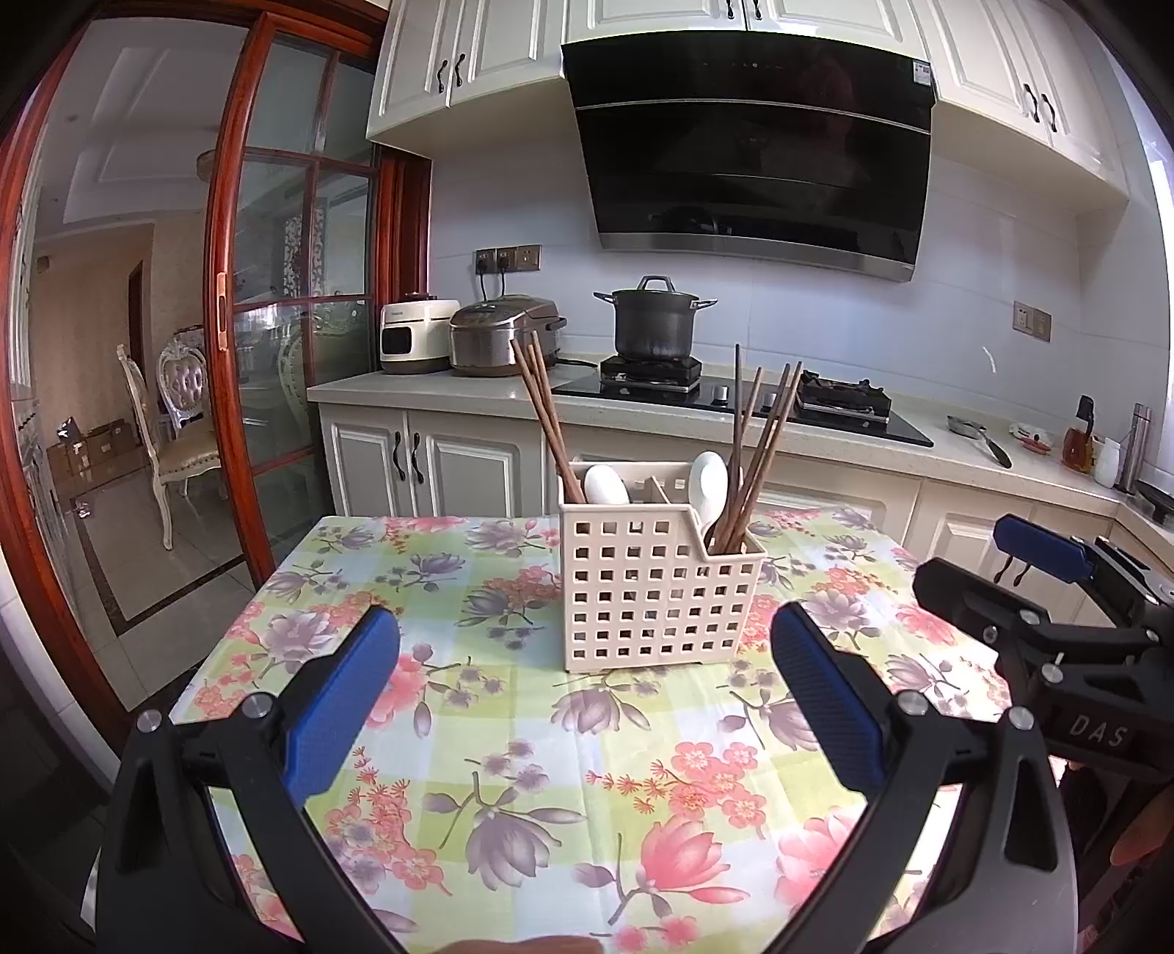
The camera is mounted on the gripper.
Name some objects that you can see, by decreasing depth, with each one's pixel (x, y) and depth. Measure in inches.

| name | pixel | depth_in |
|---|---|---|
| white kitchen appliance | [414, 336] | 47.5 |
| silver rice cooker | [481, 334] | 43.7 |
| black gas stove | [683, 376] | 38.4 |
| black cooking pot | [652, 324] | 38.0 |
| black gas stove | [862, 408] | 33.6 |
| brown wooden chopstick | [715, 532] | 13.7 |
| white spoon | [602, 485] | 13.2 |
| white spoon | [707, 484] | 13.2 |
| brown wooden chopstick | [572, 489] | 12.9 |
| beige plastic utensil holder | [642, 588] | 12.0 |

